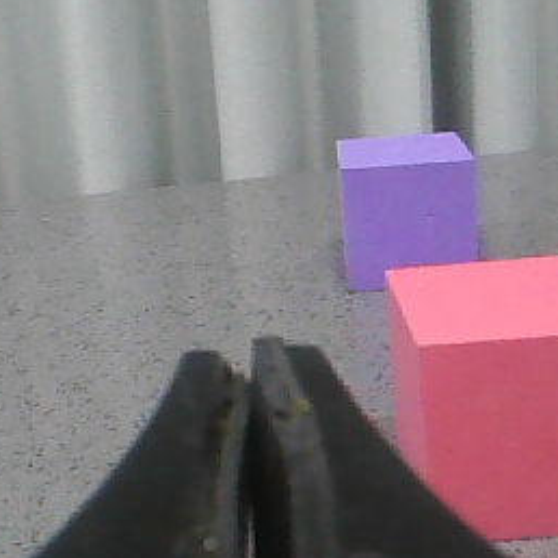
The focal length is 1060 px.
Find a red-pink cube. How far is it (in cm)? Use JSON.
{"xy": [515, 353], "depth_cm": 28.4}
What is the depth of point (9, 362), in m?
0.450
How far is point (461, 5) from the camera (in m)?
0.720
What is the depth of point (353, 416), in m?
0.102
